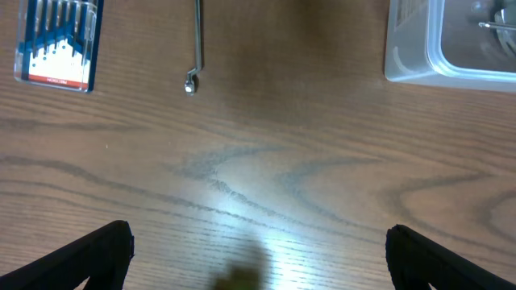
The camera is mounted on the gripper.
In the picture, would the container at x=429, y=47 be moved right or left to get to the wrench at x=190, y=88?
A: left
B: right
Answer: A: left
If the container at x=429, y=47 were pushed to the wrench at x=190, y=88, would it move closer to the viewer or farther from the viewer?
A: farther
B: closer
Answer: A: farther
